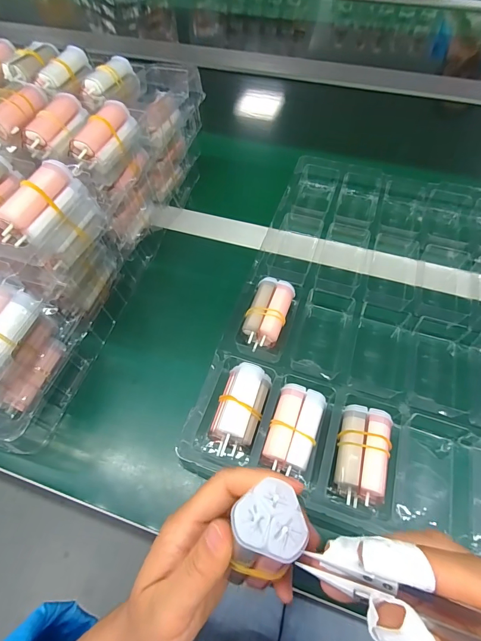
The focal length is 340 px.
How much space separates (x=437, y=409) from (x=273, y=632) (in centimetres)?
28.3

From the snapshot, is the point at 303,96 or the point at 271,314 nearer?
the point at 271,314

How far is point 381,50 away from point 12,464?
1200 mm

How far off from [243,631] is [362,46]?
124.6cm

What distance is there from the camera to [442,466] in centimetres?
27.3

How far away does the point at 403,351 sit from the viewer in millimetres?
330

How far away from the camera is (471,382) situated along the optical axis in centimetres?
30.7

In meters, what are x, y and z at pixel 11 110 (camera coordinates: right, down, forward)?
(-0.204, -0.188, 0.306)

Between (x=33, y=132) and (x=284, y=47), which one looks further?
(x=284, y=47)

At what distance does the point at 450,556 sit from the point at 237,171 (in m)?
1.706

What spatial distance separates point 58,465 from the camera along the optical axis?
279 mm

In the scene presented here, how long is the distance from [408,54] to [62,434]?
1175 mm

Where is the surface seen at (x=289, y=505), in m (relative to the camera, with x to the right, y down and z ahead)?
(0.025, 0.094, 0.173)

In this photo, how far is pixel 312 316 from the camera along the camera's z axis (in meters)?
0.349

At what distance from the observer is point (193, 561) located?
176 mm

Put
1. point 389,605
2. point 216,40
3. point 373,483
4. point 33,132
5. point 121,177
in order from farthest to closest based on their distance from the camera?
point 216,40, point 121,177, point 33,132, point 373,483, point 389,605

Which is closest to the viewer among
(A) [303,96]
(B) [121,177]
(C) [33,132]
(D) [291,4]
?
(C) [33,132]

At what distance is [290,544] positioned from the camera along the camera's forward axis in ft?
0.530

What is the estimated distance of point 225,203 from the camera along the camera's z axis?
1688 mm

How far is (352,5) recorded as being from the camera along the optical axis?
2.825 feet

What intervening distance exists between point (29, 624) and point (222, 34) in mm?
1305

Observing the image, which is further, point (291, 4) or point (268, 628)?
point (291, 4)

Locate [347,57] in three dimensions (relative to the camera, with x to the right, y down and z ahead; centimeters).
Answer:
(30.3, -74.7, 97.0)
